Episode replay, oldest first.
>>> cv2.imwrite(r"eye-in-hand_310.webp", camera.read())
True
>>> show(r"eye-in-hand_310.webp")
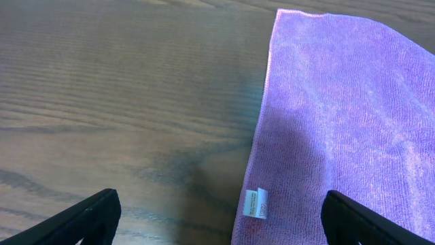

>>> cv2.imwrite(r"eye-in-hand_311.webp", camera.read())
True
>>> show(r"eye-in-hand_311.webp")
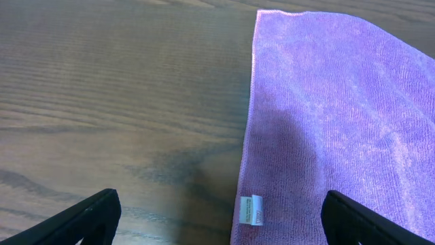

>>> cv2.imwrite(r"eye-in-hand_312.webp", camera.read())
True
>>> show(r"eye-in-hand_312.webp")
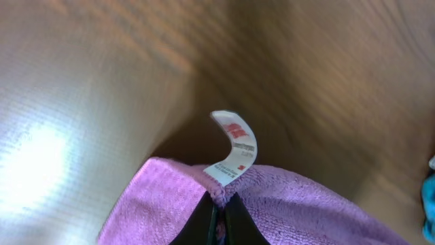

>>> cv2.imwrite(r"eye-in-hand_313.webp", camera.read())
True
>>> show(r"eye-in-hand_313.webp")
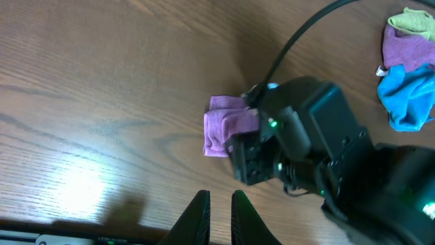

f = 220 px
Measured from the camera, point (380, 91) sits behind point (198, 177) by 5.3 inches.
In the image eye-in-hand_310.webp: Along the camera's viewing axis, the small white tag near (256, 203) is 7.3 inches out.
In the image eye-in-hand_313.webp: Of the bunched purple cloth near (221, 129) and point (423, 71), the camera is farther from point (423, 71).
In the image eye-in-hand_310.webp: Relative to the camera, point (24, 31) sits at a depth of 10.3 inches.
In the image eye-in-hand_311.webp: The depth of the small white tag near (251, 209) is 7.3 inches.
